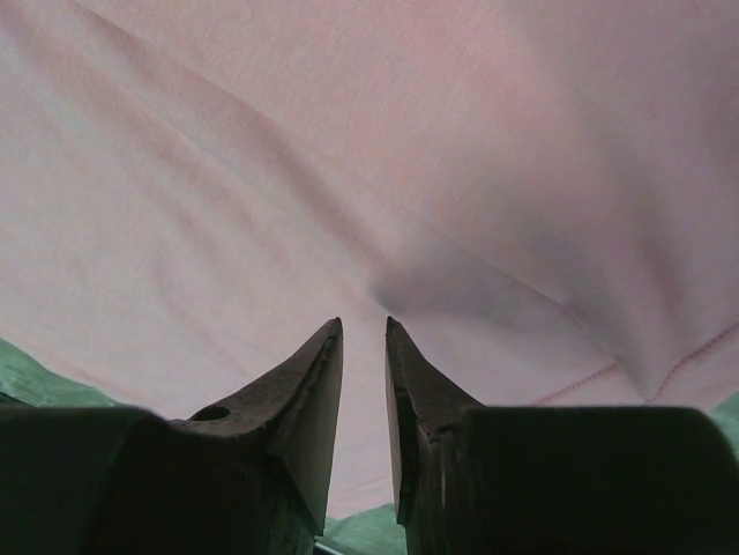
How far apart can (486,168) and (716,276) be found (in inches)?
2.86

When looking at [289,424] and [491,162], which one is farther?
[491,162]

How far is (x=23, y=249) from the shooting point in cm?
20.3

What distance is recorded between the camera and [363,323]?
0.583ft

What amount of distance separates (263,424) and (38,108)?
14.6 cm

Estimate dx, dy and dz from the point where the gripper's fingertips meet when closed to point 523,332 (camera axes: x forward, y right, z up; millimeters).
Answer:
(10, 56, -2)

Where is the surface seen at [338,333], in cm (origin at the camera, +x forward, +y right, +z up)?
(15.2, -1.3, -2.0)

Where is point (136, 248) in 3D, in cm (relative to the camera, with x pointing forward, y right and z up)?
(18.2, -9.8, 1.1)

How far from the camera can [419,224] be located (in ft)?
0.461

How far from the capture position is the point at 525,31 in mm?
99

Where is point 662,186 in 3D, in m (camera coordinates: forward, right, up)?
(0.114, 0.072, 0.022)

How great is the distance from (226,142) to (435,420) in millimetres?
108

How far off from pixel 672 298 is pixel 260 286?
14.2 centimetres

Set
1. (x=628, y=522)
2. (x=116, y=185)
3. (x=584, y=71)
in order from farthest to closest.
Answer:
1. (x=116, y=185)
2. (x=584, y=71)
3. (x=628, y=522)

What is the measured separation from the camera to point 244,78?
0.403 feet

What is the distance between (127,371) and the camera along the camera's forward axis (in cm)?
25.9

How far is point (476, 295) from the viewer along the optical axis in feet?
0.504

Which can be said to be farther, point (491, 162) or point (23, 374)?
point (23, 374)

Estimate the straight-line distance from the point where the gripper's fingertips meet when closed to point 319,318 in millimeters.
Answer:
38

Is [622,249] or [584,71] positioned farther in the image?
[622,249]

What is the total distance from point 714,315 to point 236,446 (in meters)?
0.144

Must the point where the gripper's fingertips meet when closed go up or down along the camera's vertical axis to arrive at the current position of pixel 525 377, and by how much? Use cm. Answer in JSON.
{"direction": "down", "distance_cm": 2.1}

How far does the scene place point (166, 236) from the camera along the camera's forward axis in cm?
17.3

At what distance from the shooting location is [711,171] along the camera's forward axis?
0.356ft

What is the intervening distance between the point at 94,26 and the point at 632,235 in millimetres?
159

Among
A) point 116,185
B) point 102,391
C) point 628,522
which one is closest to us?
point 628,522

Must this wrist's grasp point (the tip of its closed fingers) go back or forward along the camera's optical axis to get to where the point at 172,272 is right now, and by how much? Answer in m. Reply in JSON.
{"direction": "forward", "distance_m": 0.038}
